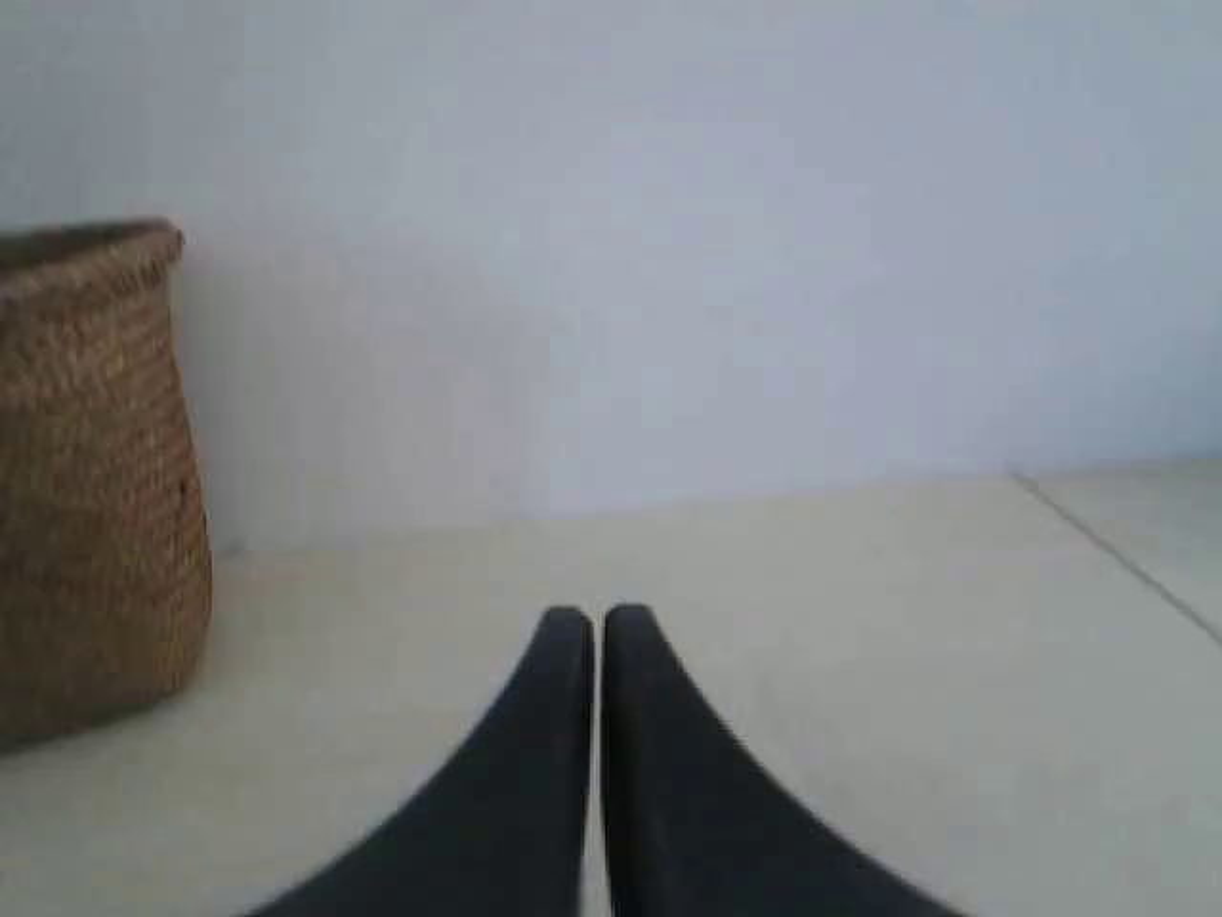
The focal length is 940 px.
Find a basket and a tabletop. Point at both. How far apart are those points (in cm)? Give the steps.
Basket: pixel (96, 480), depth ≈ 48.5 cm
Tabletop: pixel (1127, 554), depth ≈ 62.5 cm
Offset in the image plane ≈ 60.5 cm
Depth offset = 62.5 - 48.5 = 14.0 cm
Straight-line distance = √(offset in the image plane² + depth offset²) = √(60.5² + 14.0²) = 62.1 cm
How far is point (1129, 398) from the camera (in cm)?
71.8
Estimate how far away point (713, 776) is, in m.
0.078
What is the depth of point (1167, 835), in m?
0.396
